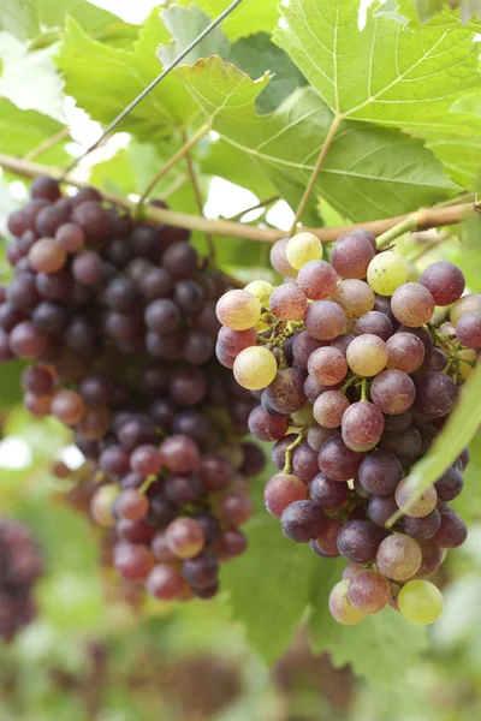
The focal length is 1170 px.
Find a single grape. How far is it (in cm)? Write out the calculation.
Position in the image: (398, 556)
Endpoints: (397, 579), (401, 534)
Size in the image = sqrt((401 - 397)^2 + (579 - 534)^2) = 45 px
True size: about 1.8 cm
Distance from the camera = focal length * true size / size in the image = 1170 * 1.8 / 45 = 46.8 cm
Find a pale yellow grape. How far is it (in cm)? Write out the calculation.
Position in the image: (387, 273)
Endpoints: (379, 293), (396, 252)
Size in the image = sqrt((396 - 379)^2 + (293 - 252)^2) = 44 px
True size: about 1.8 cm
Distance from the camera = focal length * true size / size in the image = 1170 * 1.8 / 44 = 47.9 cm
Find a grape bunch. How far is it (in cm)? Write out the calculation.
Position in the image: (357, 410)
Endpoints: (332, 248), (404, 615)
Size in the image = sqrt((404 - 332)^2 + (615 - 248)^2) = 374 px
True size: about 15.3 cm
Distance from the camera = focal length * true size / size in the image = 1170 * 15.3 / 374 = 47.9 cm
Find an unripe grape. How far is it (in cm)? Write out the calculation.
Position in the image: (255, 368)
Endpoints: (242, 386), (268, 350)
Size in the image = sqrt((268 - 242)^2 + (386 - 350)^2) = 44 px
True size: about 1.8 cm
Distance from the camera = focal length * true size / size in the image = 1170 * 1.8 / 44 = 47.9 cm
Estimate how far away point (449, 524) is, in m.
0.483
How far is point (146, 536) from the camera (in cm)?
65.9
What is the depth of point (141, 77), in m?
0.659
